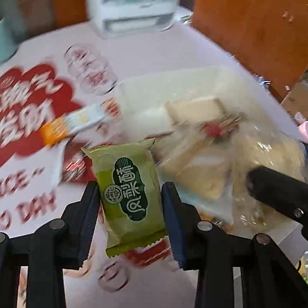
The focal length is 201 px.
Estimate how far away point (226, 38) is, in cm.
169.3
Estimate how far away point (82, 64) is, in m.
0.467
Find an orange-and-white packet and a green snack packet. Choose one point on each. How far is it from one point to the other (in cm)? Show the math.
Orange-and-white packet: pixel (77, 125), depth ≈ 34.5 cm
Green snack packet: pixel (131, 196), depth ≈ 11.0 cm
Difference across the image ≈ 10.5 cm
Depth difference = 34.5 - 11.0 = 23.5 cm
Total distance = √(difference across the image² + depth difference²) = √(10.5² + 23.5²) = 25.7 cm
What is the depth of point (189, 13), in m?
2.327
